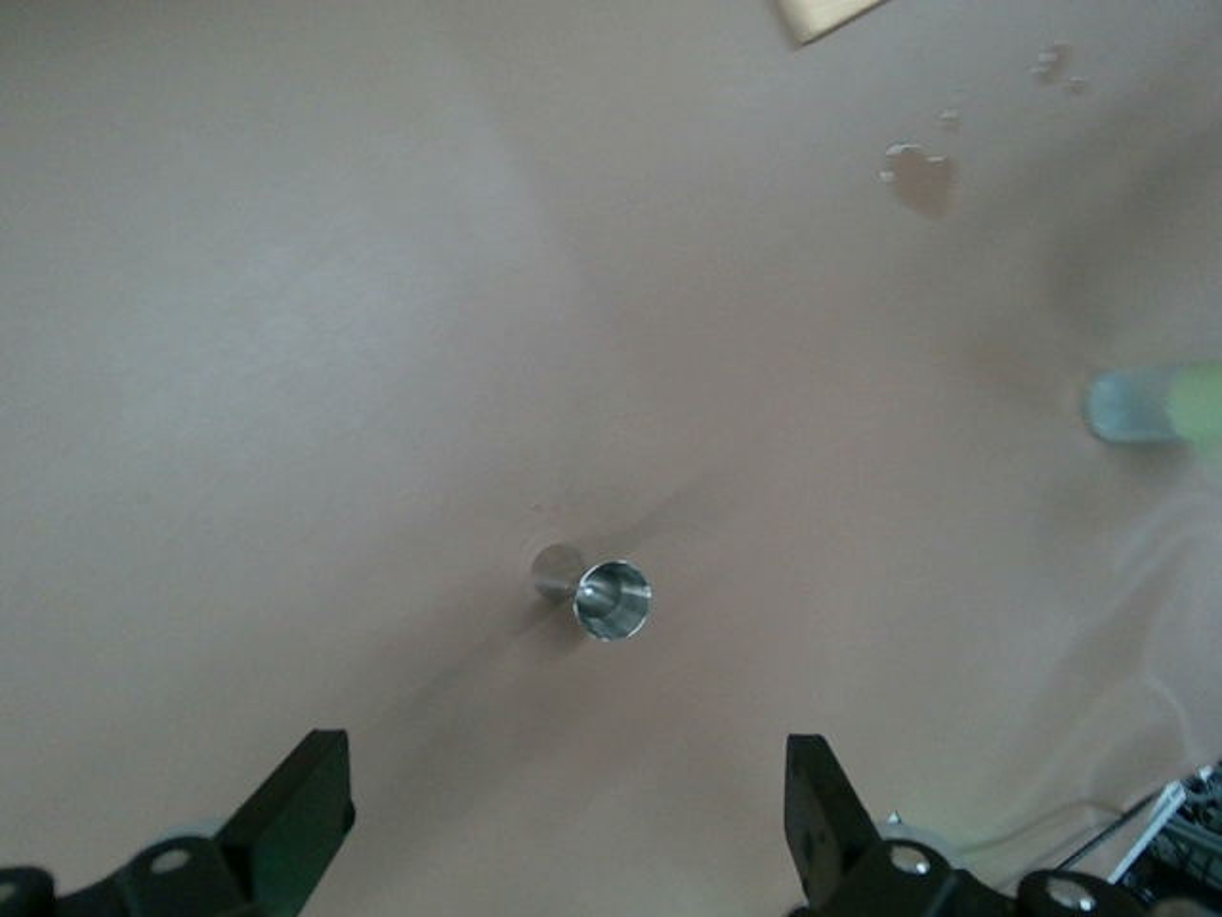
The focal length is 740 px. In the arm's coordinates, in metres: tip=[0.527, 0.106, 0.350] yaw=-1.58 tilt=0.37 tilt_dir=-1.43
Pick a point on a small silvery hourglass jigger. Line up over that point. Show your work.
Small silvery hourglass jigger: at (608, 593)
Going straight down, the gripper lands at: (412, 546)
Gap right in the image ≈ 0.105 m
Gap up in the image ≈ -0.024 m
Image right, in the arm's axes = (cos(yaw), sin(yaw)) = (cos(-1.58), sin(-1.58)) = (-0.009, -1.000)
Image up, in the arm's axes = (-sin(yaw), cos(yaw)) = (1.000, -0.009)
Move = gap right * image right + gap up * image up = 0.105 * (-0.009, -1.000) + (-0.024) * (1.000, -0.009) = (-0.025, -0.105) m
New position = tip + move = (0.527, 0.106) + (-0.025, -0.105) = (0.502, 0.001) m
Distance to move = sqrt((-0.025)^2 + (-0.105)^2) = 0.108 m
Lined up before the move (within 0.02 m)? 0.108 >= 0.02, so no
